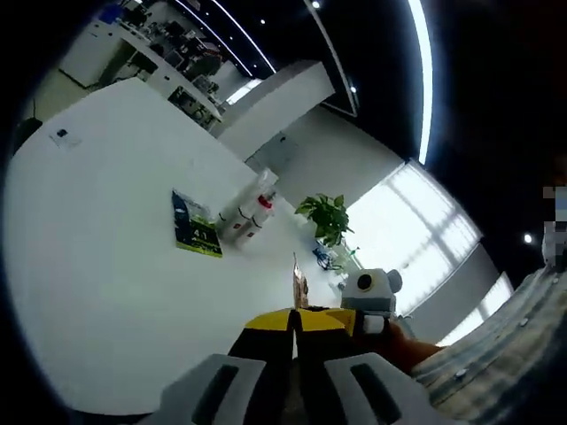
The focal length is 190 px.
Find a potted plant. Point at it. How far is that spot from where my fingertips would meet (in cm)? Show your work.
Where the fingertips would meet: at (288, 296), depth ≈ 12.4 cm
Potted plant: at (323, 210), depth ≈ 119.6 cm
Forward = object depth − fingertip depth = 119.6 − 12.4 = 107.2 cm
Right of the fingertips ≈ 20.5 cm
Down from the fingertips ≈ -13.9 cm
Distance = √(forward² + right² + down²) = √(107.2² + 20.5² + (-13.9)²) = 110.0 cm
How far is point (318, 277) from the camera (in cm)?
87.1
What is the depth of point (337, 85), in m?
2.549
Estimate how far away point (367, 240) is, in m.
2.460
